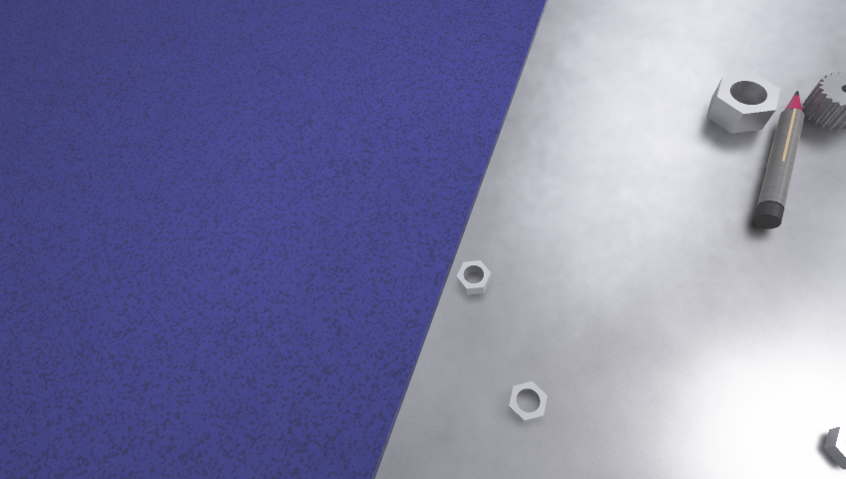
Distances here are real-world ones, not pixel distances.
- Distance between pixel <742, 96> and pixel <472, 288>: 21.7cm
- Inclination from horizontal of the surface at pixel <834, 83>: 0 deg
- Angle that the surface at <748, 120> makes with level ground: 90 deg
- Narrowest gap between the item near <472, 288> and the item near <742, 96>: 17.9cm
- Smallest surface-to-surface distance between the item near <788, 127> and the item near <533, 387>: 15.2cm
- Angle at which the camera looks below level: 59 deg
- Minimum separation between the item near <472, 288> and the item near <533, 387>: 5.3cm
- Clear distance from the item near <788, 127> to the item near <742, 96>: 0.6cm
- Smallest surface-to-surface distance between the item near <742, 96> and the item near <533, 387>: 20.4cm
